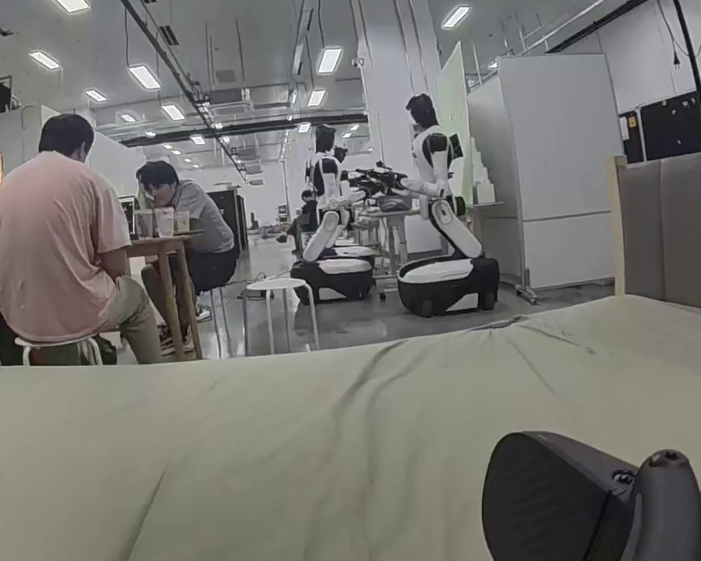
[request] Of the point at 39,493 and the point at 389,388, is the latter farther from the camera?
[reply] Yes
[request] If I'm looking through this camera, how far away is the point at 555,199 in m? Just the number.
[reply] 3.09
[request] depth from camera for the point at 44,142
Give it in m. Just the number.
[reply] 1.26
